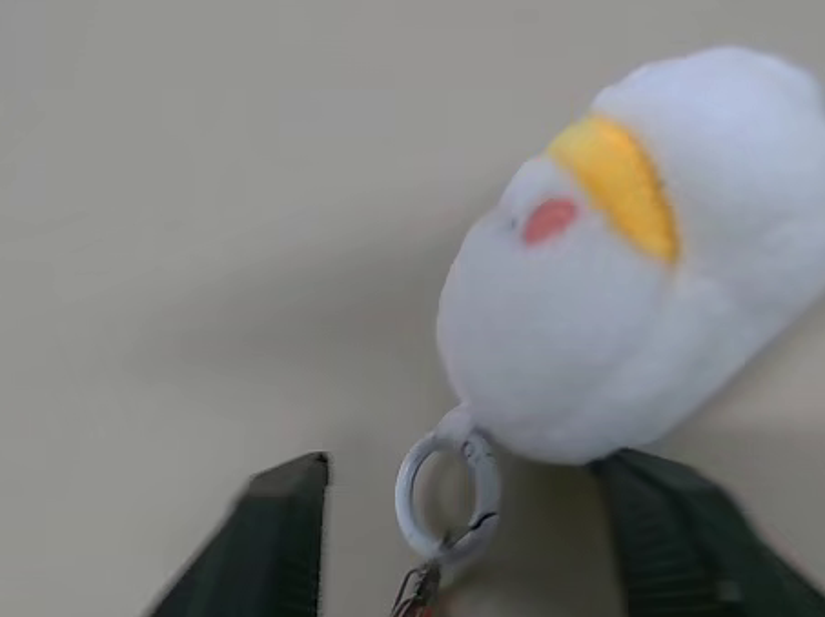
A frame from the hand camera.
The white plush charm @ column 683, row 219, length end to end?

6.7 cm

